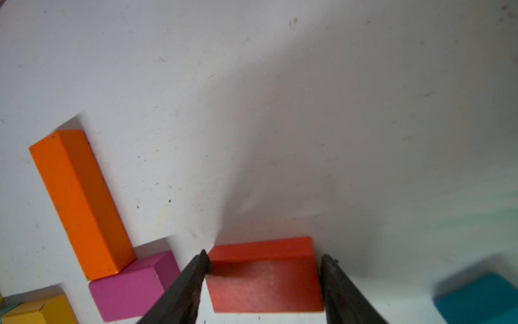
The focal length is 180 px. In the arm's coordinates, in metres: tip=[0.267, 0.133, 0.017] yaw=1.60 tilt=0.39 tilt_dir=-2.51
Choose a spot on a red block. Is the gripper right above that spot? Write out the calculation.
Red block: pixel (266, 283)
Going straight down, the gripper lands at: (259, 264)
Gap right in the image ≈ 0.005 m
Gap up in the image ≈ -0.006 m
Image right, in the arm's axes = (cos(yaw), sin(yaw)) = (cos(1.60), sin(1.60)) = (-0.029, 1.000)
Image up, in the arm's axes = (-sin(yaw), cos(yaw)) = (-1.000, -0.029)
Move = gap right × image right + gap up × image up = 0.005 × (-0.029, 1.000) + (-0.006) × (-1.000, -0.029) = (0.006, 0.005) m
Target = tip + move = (0.267, 0.133) + (0.006, 0.005) = (0.273, 0.138) m
Distance to move = √(0.006² + 0.005²) = 0.008 m
Lined up (within 0.02 m)? 0.008 < 0.02, so yes
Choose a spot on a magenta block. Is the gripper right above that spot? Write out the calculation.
Magenta block: pixel (131, 286)
Going straight down, the gripper lands at: (259, 264)
Gap right in the image ≈ -0.080 m
Gap up in the image ≈ -0.025 m
Image right, in the arm's axes = (cos(yaw), sin(yaw)) = (cos(1.60), sin(1.60)) = (-0.029, 1.000)
Image up, in the arm's axes = (-sin(yaw), cos(yaw)) = (-1.000, -0.029)
Move = gap right × image right + gap up × image up = -0.080 × (-0.029, 1.000) + (-0.025) × (-1.000, -0.029) = (0.027, -0.079) m
Target = tip + move = (0.267, 0.133) + (0.027, -0.079) = (0.294, 0.054) m
Distance to move = √(0.027² + (-0.079)²) = 0.083 m
Lined up (within 0.02 m)? 0.083 ≥ 0.02, so no
